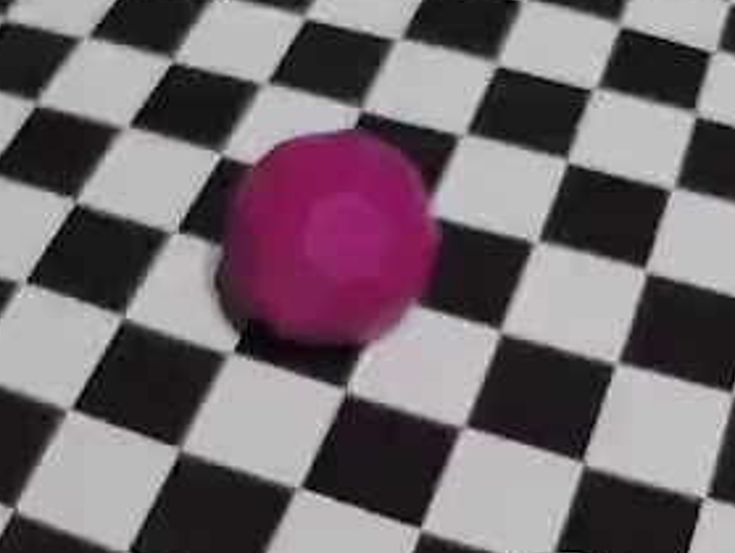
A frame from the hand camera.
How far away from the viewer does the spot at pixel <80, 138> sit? 270 mm
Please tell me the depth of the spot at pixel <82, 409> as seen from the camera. 231 mm
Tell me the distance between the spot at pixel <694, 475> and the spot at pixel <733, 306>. 35 mm
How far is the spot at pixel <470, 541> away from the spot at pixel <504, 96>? 95 mm
